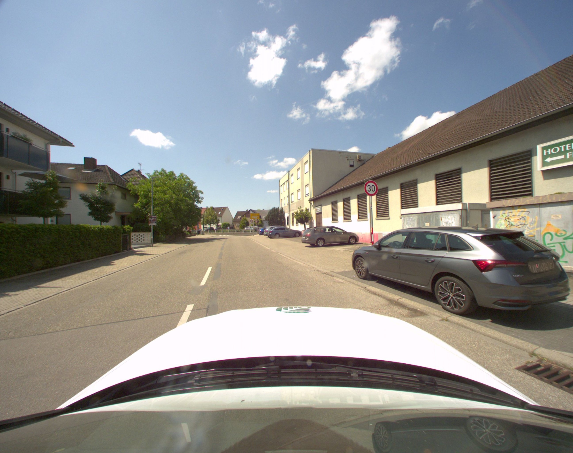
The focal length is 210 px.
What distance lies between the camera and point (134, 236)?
780 inches

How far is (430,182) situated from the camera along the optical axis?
38.3 feet

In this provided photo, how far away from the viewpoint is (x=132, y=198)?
93.8ft

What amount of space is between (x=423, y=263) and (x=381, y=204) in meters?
12.4

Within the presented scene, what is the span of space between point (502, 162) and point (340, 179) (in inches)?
824

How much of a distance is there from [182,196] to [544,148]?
3125 cm

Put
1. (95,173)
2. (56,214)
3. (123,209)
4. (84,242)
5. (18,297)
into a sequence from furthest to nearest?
1. (123,209)
2. (95,173)
3. (84,242)
4. (56,214)
5. (18,297)

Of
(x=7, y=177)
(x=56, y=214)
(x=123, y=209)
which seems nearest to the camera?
(x=56, y=214)

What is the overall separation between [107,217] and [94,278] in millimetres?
9041

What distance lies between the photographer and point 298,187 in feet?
112

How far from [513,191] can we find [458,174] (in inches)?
85.7

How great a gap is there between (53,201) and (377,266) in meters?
14.7

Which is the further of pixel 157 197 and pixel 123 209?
pixel 123 209

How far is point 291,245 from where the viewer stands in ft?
56.0

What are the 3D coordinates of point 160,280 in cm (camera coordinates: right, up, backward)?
(-402, -168, -665)

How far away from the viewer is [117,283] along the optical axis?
255 inches

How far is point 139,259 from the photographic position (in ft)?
40.2

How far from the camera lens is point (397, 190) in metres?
14.0

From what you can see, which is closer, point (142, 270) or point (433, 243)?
point (433, 243)

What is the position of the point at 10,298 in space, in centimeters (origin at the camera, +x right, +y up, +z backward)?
(-711, -185, -545)

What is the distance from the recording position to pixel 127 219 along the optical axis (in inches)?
1082

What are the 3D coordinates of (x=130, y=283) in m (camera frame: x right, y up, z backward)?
(-4.89, -1.75, -6.56)

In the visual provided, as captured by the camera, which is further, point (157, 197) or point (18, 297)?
point (157, 197)
